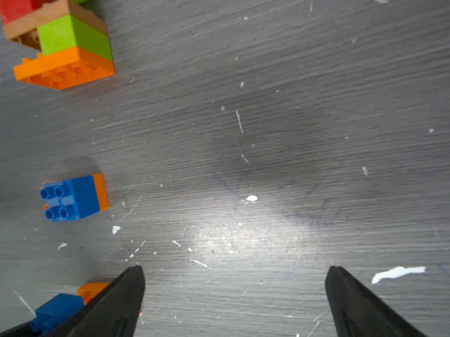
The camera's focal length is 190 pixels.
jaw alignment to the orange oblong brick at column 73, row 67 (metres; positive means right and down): -0.128, -0.084
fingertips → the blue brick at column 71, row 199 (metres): 0.157
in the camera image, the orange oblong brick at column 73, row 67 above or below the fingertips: above
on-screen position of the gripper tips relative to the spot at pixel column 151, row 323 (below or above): above
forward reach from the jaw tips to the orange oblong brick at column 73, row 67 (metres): 0.098
